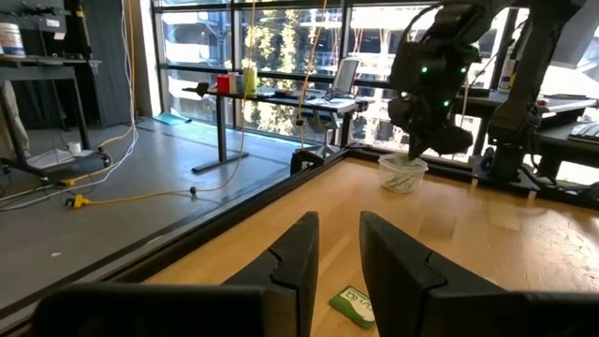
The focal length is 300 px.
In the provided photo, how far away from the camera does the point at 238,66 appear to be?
12.307ft

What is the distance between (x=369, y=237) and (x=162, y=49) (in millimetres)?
5084

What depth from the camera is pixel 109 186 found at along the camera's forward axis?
2.467 meters

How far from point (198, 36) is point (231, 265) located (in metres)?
4.312

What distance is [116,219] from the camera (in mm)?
2028

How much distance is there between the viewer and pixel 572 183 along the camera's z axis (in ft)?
2.183

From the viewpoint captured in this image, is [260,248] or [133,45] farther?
[133,45]

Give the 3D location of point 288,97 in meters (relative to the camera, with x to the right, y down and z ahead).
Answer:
(-0.100, -0.544, 2.245)

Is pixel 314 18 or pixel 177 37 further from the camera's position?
pixel 177 37

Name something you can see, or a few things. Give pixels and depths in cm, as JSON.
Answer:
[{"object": "green packet", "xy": [355, 306], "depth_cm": 32.8}]

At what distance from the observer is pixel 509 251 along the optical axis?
44.6 cm

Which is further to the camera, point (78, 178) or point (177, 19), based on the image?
point (177, 19)

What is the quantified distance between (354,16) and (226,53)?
1702 millimetres

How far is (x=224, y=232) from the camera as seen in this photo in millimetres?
453

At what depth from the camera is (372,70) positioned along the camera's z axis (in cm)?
309.2

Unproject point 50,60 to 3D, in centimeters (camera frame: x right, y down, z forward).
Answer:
(-196.0, -86.2, 232.9)

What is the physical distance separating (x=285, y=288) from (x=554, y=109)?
4.396 ft

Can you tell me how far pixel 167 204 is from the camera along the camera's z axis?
2.266 meters
